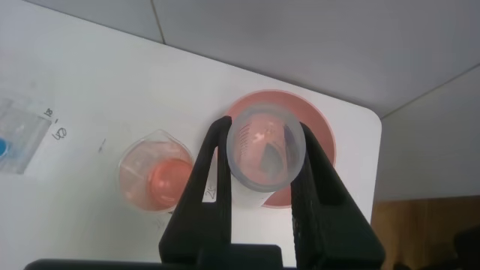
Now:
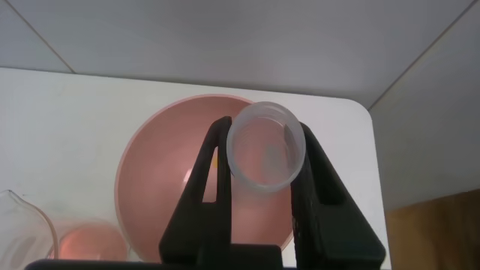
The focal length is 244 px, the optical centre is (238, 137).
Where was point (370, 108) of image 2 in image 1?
[382, 117]
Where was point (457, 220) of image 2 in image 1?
[425, 221]
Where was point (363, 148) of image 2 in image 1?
[371, 146]
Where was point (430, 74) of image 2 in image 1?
[432, 104]
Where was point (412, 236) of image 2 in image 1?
[384, 227]
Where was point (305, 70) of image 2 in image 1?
[345, 81]
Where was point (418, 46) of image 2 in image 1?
[430, 85]
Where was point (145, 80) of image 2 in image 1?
[219, 60]
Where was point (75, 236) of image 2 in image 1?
[164, 166]
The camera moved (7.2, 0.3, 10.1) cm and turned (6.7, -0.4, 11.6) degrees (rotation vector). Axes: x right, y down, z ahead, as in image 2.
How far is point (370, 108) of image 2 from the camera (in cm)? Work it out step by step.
In image 1: (382, 117)
Lens distortion: small
With the camera's turn undone = (382, 117) rotated by (-6.7, 0.4, -11.6) degrees = (379, 117)
Parallax in x = 379 - 370 = 9 px, too small to triangulate
Depth ≈ 32.5 cm
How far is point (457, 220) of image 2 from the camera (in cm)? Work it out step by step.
In image 1: (425, 221)
Lens distortion: small
With the camera's turn undone = (425, 221) rotated by (-6.7, 0.4, -11.6) degrees = (452, 212)
Parallax in y = 212 - 220 = -8 px, too small to triangulate
Depth ≈ 90.3 cm
